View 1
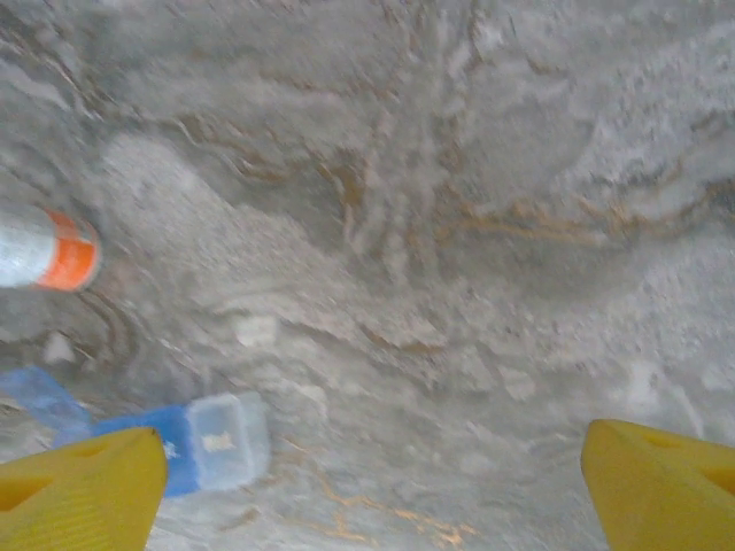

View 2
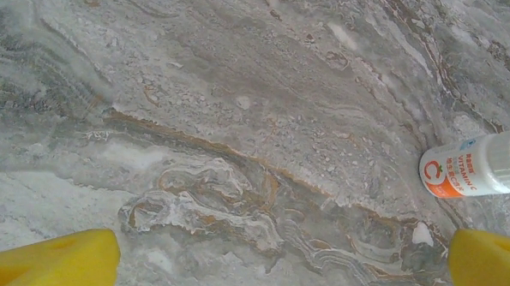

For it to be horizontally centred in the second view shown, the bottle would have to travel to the left.
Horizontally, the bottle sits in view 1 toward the left.
